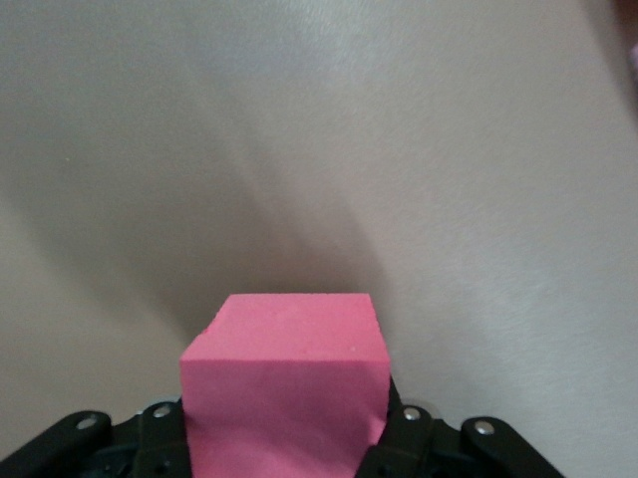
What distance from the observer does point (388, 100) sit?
0.515ft

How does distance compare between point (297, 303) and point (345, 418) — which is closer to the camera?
point (345, 418)

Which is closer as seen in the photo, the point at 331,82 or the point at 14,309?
the point at 331,82

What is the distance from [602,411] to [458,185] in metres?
0.121

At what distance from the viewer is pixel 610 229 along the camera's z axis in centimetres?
15.8

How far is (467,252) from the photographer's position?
0.540ft

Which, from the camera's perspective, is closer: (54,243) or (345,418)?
(345,418)

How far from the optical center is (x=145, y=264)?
179 millimetres

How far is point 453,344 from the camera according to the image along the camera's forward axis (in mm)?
172

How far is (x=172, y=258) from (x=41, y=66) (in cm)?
10.1

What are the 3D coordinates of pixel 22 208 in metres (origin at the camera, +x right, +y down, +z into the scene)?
(-0.141, -0.016, 0.180)

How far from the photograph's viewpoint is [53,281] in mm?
185

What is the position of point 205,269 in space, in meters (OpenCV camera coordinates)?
(-0.053, 0.012, 0.176)

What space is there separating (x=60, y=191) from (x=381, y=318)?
6.22 inches

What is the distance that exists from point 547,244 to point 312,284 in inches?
3.99

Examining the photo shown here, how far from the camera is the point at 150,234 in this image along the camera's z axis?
176mm

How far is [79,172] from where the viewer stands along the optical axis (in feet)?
0.571
